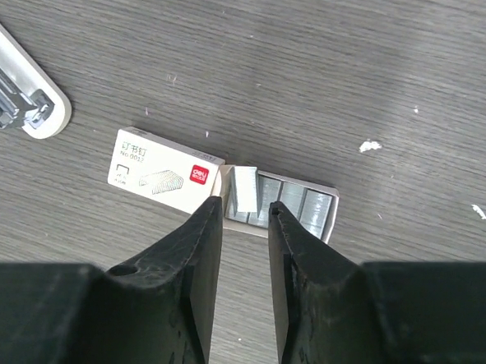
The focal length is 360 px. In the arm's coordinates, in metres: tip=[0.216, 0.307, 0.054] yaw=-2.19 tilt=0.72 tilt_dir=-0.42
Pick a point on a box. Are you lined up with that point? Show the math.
Box: at (160, 170)
Spot straight below the gripper: (254, 192)
Offset right in the image ≈ -0.046 m
Offset up in the image ≈ 0.010 m
Image right, in the arm's axes = (cos(yaw), sin(yaw)) = (cos(-2.19), sin(-2.19)) = (-0.580, -0.814)
Image up, in the arm's axes = (-sin(yaw), cos(yaw)) = (0.814, -0.580)
Move = offset right × image right + offset up × image up = -0.046 × (-0.580, -0.814) + 0.010 × (0.814, -0.580) = (0.035, 0.032) m
Goal = tip + move = (0.216, 0.307) + (0.035, 0.032) = (0.251, 0.339) m
Distance to move = √(0.035² + 0.032²) = 0.047 m
Lined up (within 0.02 m)? 0.047 ≥ 0.02, so no
